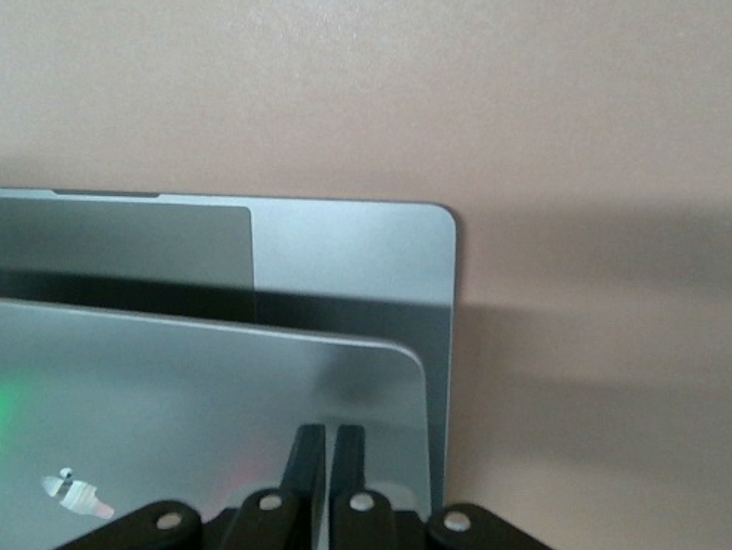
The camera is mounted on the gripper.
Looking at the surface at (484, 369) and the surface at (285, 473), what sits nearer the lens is the surface at (285, 473).
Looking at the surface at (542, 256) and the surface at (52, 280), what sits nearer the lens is the surface at (542, 256).
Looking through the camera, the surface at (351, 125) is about 9.0 in away.
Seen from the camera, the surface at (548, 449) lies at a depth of 9.7 in.
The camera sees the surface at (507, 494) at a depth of 10.1 in.
